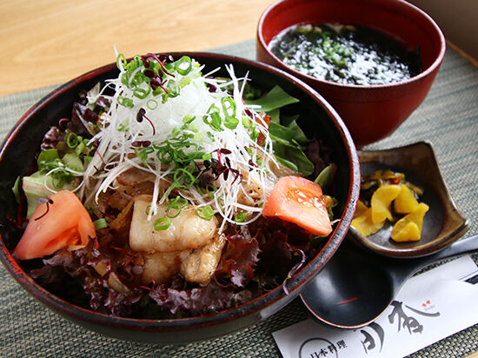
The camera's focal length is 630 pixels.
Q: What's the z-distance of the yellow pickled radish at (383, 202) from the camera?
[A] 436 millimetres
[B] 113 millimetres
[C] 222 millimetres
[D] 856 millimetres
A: A
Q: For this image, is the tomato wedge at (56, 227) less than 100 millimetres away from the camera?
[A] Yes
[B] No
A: B
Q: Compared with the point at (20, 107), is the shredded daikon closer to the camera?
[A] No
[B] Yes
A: B
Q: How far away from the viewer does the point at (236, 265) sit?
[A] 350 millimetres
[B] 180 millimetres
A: A
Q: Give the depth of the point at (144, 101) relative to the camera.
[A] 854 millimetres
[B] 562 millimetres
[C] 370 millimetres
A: C
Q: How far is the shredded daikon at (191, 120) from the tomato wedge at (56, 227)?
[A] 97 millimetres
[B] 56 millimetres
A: A
